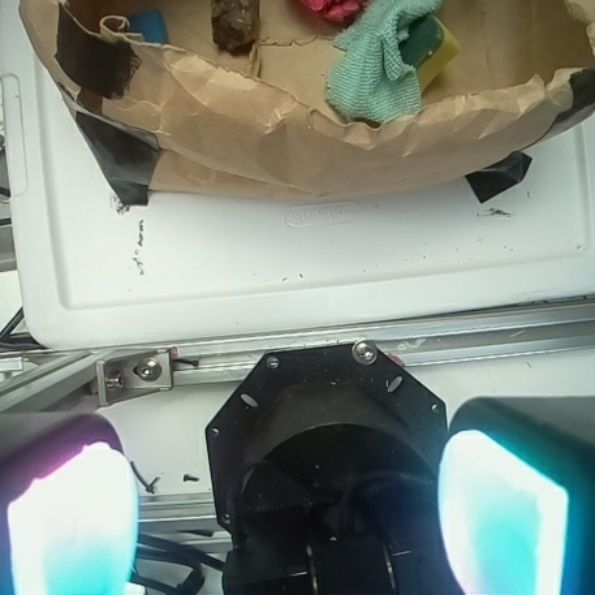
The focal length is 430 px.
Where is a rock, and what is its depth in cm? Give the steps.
Location: (233, 12)
Edges: (211, 18), (258, 18)
Size in the image = 258 - 211 = 47 px
True size ≈ 2.8 cm
Distance from the camera = focal length * true size / size in the image = 430 * 2.8 / 47 = 25.6 cm
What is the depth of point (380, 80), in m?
0.24
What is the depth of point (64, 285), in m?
0.30
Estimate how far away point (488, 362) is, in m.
0.30
